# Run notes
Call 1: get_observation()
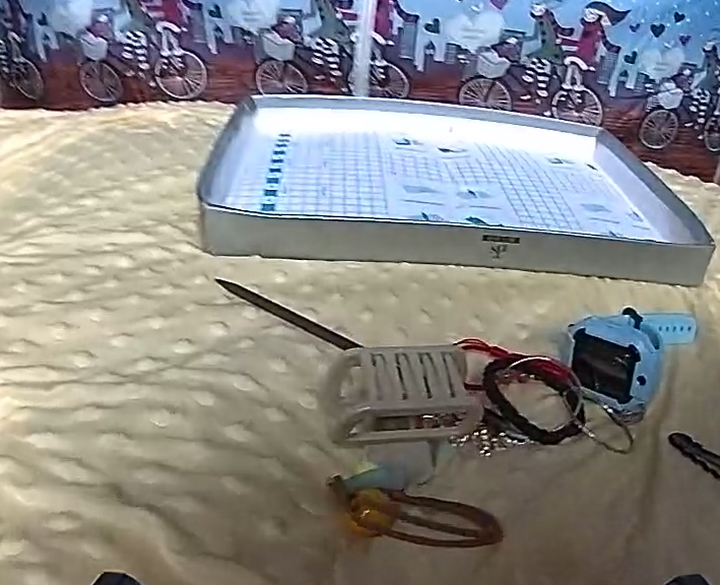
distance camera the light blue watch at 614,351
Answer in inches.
about 11.8 inches
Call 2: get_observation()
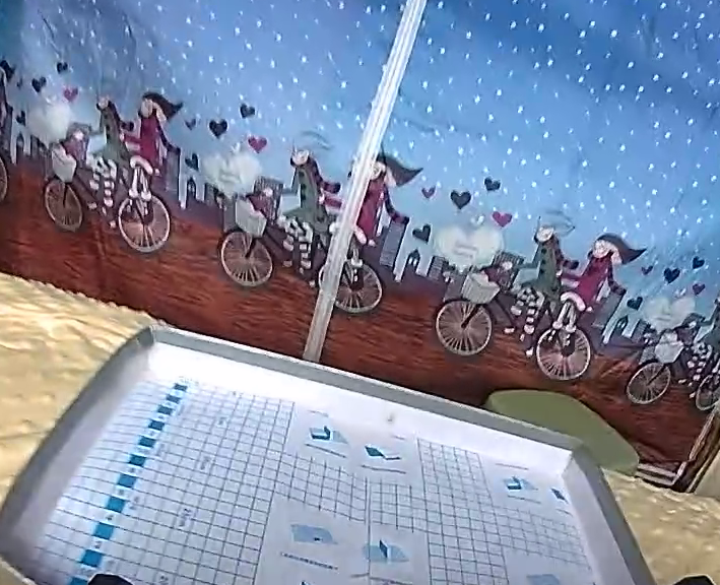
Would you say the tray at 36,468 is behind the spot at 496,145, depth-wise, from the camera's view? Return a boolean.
false
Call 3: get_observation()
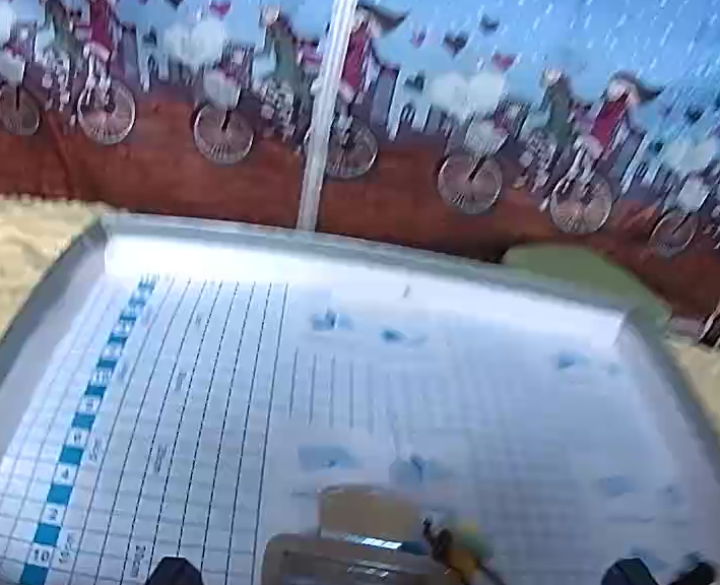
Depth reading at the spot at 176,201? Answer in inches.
about 38.0 inches
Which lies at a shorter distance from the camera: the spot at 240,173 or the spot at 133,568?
the spot at 133,568
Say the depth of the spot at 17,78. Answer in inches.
about 34.0 inches
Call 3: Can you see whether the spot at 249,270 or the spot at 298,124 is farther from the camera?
the spot at 298,124
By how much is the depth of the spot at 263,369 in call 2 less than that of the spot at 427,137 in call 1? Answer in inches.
5.3 inches
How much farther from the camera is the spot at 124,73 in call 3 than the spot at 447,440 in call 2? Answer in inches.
15.4 inches
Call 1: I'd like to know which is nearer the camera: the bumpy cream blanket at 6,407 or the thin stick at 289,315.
the bumpy cream blanket
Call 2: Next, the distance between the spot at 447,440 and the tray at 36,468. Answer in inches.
about 11.7 inches
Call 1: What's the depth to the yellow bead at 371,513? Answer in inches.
about 8.7 inches
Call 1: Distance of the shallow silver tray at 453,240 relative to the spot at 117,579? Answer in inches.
about 12.3 inches
